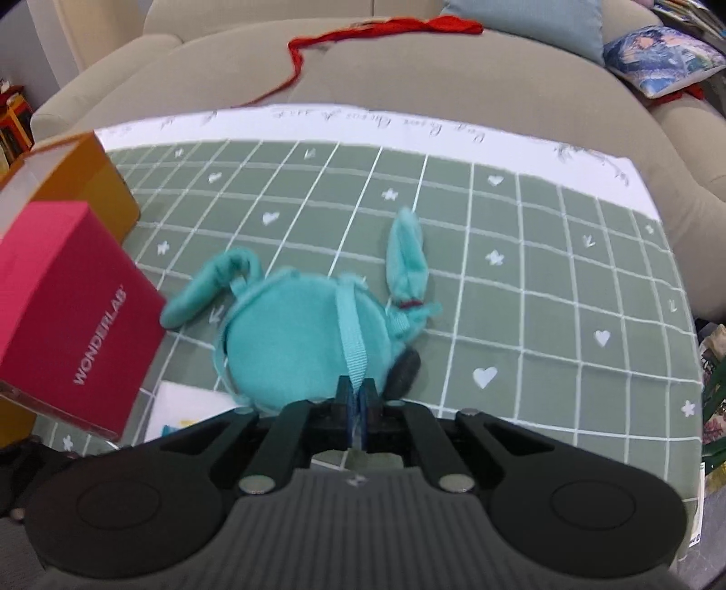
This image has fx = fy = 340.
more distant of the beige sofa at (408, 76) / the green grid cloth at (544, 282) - the beige sofa
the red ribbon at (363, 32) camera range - 499 mm
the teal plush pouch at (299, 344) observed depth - 170 mm
